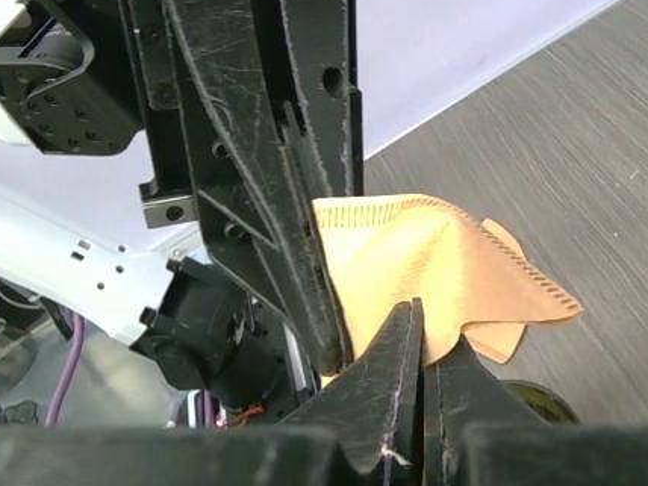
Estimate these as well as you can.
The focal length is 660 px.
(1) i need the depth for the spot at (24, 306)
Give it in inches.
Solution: 36.3
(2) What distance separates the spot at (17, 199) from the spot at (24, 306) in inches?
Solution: 18.2
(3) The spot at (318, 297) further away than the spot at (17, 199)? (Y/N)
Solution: N
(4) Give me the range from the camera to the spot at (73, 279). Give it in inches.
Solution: 19.9
